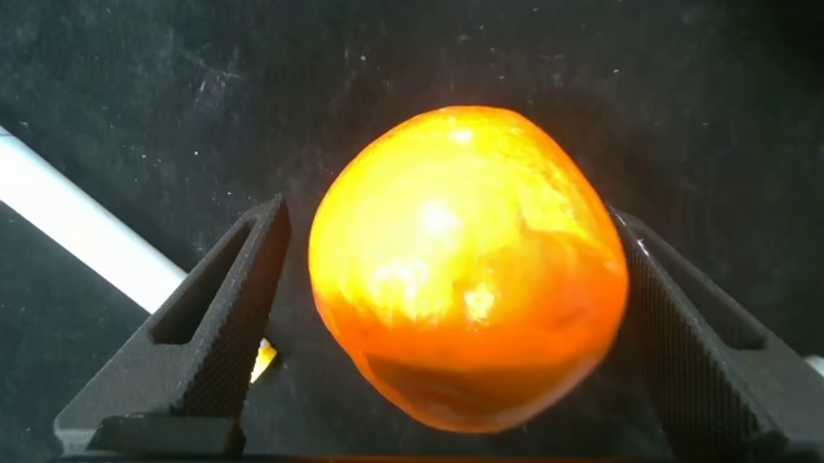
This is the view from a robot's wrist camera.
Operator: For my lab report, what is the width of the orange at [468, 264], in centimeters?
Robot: Something like 6.0 cm.
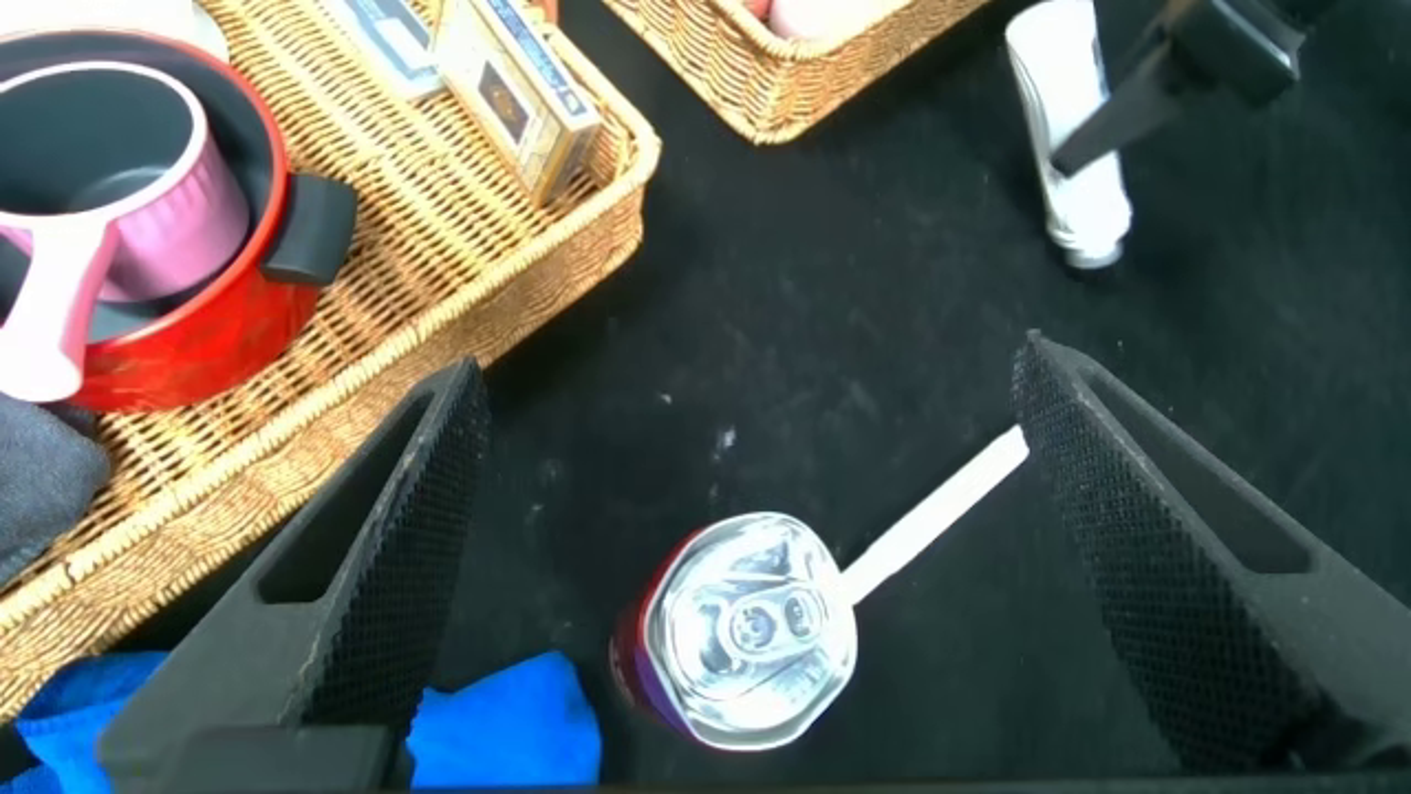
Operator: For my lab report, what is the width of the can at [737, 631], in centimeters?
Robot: Something like 5.0 cm.
